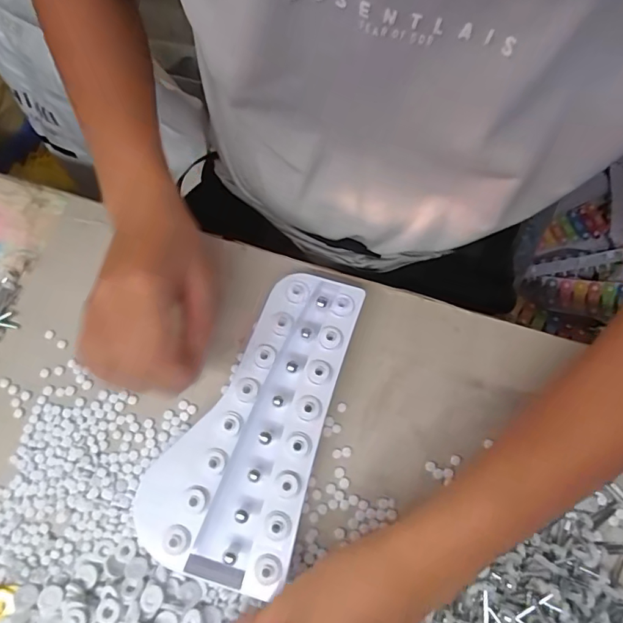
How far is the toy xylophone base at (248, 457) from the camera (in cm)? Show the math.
Edge pixels: (297, 272), (210, 582)
Physical span ≈ 24.3 cm
Apparent span = √((297 − 210)² + (582 − 272)²) = 322 px
Focal length ≈ 470 px
Distance = focal length × physical span / apparent span = 470 × 24.3 / 322 = 35.5 cm
